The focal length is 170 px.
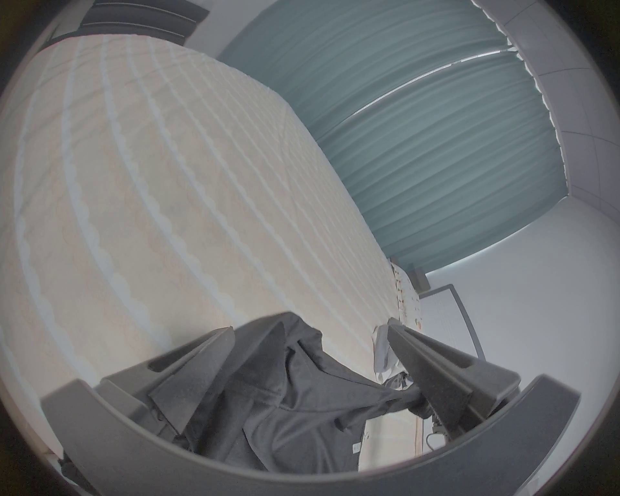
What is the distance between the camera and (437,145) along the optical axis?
3.413ft

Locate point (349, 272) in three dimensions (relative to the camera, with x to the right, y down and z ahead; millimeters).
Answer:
(131, 79, 528)

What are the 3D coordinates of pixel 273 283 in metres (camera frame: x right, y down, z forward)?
(-0.055, 0.055, 0.257)

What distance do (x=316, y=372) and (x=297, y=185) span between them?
0.463 metres

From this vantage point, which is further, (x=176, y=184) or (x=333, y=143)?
(x=333, y=143)

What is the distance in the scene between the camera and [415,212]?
4.474 feet

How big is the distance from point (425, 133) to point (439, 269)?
1.324 metres

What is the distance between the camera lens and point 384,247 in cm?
161.8

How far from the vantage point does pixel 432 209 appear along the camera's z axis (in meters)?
1.295

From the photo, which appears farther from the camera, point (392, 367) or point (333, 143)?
point (333, 143)

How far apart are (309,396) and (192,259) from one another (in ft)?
0.819

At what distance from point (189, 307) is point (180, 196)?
139 millimetres

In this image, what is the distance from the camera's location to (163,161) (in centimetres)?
16.8

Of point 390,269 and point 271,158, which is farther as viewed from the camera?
point 390,269

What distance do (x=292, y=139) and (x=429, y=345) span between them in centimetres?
79.1

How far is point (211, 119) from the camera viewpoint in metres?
0.273

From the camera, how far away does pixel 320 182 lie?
677 millimetres

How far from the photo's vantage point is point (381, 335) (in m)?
0.475

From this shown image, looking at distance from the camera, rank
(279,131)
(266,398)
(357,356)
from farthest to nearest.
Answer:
(279,131) → (357,356) → (266,398)

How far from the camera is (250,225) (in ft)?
0.870

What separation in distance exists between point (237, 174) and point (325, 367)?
376 mm

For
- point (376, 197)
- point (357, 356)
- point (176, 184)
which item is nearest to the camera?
point (176, 184)

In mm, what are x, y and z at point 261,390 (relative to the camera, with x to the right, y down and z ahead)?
(-53, 157, 146)
